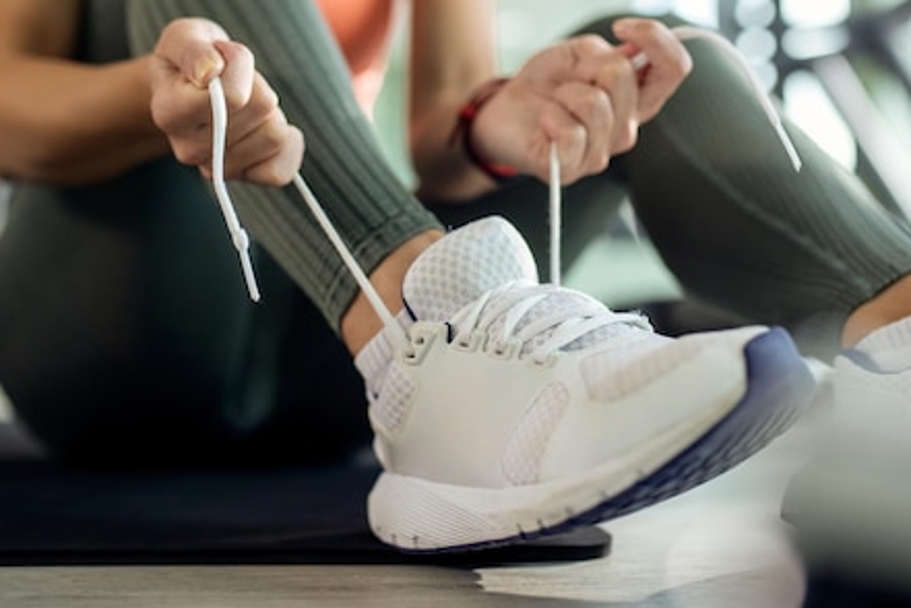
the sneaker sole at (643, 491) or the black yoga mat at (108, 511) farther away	black yoga mat
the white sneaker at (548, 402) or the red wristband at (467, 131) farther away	red wristband
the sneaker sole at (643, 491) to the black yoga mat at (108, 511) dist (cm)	53.0
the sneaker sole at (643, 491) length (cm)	23.8
